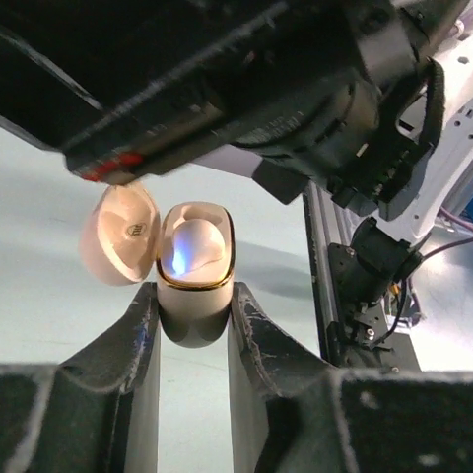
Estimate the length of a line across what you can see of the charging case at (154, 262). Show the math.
Actual size ≈ 4.9 cm
Edge pixels: (79, 240), (233, 285)
Size in pixels = √((233 − 79)² + (285 − 240)²) = 160 px
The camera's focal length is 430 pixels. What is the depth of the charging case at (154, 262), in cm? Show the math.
Distance = focal length × actual size / size in pixels = 430 × 4.9 / 160 = 13.2 cm
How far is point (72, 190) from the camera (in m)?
0.670
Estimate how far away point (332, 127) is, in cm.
16.1
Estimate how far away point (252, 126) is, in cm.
11.4
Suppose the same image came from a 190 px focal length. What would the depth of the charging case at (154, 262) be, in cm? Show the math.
Distance = focal length × actual size / size in pixels = 190 × 4.9 / 160 = 5.8 cm
